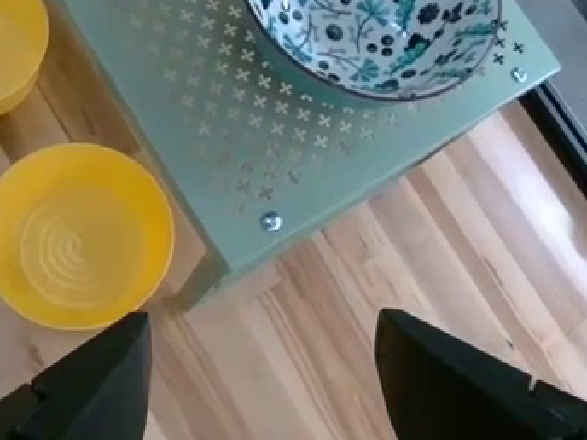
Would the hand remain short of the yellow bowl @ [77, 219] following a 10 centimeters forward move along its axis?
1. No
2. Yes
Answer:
2.
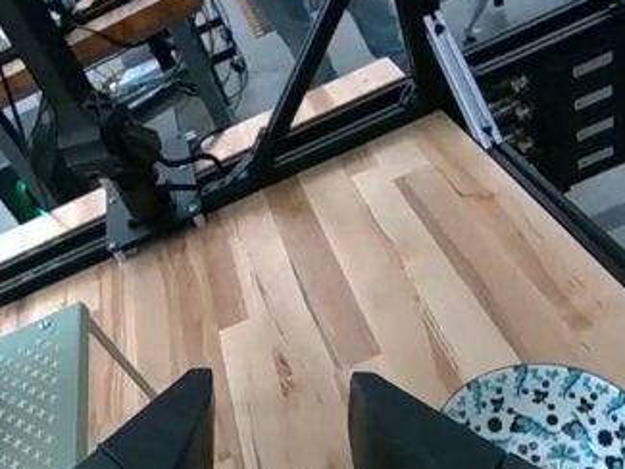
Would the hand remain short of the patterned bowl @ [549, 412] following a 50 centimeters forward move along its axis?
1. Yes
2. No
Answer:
2.
